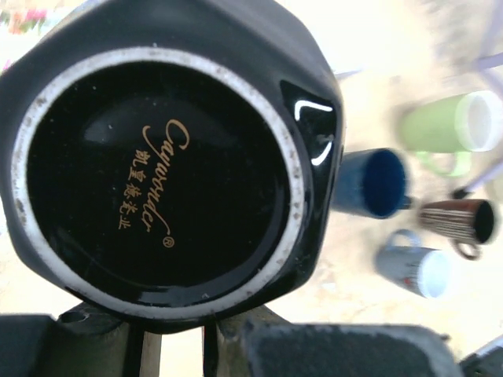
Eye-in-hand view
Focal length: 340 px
Does nudging the dark blue mug @ x=371, y=184 toward the left edge of the picture mean closing in on the handle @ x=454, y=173 sideways? Format: JSON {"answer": "no"}
If a card slides sideways across the lens and the dark blue mug @ x=371, y=184 is still visible after the handle is hidden, which side did the card come from, right or left? Format: JSON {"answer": "right"}
In pixel coordinates where y counts downward from the top row, which of the dark blue mug @ x=371, y=184 or the green mug @ x=454, y=126 has the larger y value? Format: JSON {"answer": "the dark blue mug"}
